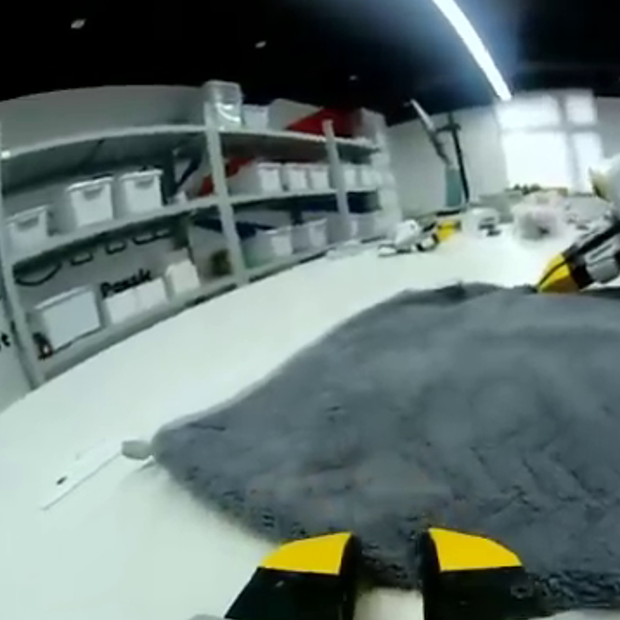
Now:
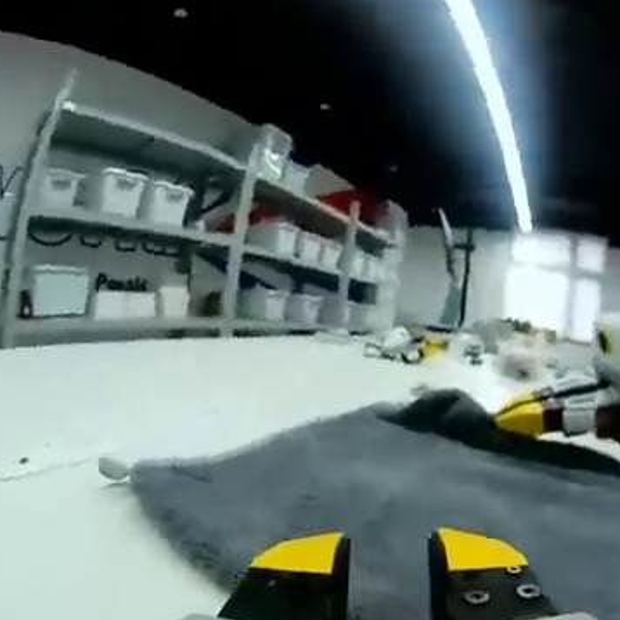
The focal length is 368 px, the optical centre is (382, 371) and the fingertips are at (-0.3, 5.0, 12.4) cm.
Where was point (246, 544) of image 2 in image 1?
[271, 481]
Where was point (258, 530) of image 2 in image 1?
[283, 460]
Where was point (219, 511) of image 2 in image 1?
[242, 456]
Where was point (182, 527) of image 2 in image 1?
[207, 482]
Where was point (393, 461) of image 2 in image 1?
[423, 346]
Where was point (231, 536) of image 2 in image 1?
[255, 477]
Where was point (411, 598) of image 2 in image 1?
[455, 498]
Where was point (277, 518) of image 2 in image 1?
[303, 441]
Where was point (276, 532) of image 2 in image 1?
[302, 455]
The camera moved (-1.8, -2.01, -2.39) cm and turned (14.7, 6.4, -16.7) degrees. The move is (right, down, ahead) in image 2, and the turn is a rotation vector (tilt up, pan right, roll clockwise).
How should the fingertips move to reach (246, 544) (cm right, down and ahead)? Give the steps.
Same point in image 1: (271, 481)
Lens distortion: too large to triangulate
Depth: about 16.4 cm
Right of the camera: about -7.0 cm
Down from the camera: about 8.9 cm
Offset = (right, down, depth) - fingertips = (-7.0, 8.9, 16.4) - (-0.3, 5.0, 12.4) = (-6.7, 3.9, 4.0) cm
If I closed now, would that point be between the fingertips? no
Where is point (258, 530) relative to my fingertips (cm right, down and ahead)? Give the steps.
Same point in image 1: (283, 460)
Lens distortion: too large to triangulate
Depth: about 17.8 cm
Right of the camera: about -6.7 cm
Down from the camera: about 8.7 cm
Offset = (right, down, depth) - fingertips = (-6.7, 8.7, 17.8) - (-0.3, 5.0, 12.4) = (-6.4, 3.7, 5.4) cm
If I closed now, would that point be between the fingertips? no
